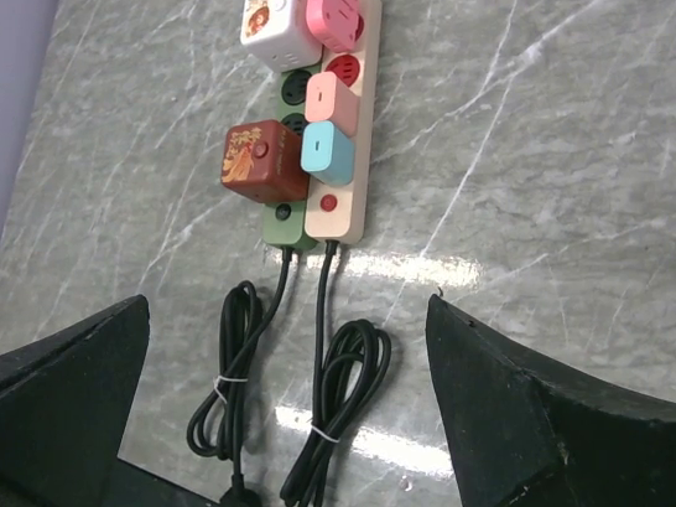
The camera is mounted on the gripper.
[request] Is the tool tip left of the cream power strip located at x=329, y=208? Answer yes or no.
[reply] Yes.
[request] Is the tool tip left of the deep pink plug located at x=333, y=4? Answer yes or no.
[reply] Yes.
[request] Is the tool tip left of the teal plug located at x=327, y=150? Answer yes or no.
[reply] Yes.
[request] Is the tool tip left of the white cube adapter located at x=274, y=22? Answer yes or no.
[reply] No.
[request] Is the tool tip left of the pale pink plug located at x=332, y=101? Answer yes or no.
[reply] Yes.
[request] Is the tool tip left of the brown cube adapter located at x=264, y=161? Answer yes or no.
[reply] No.
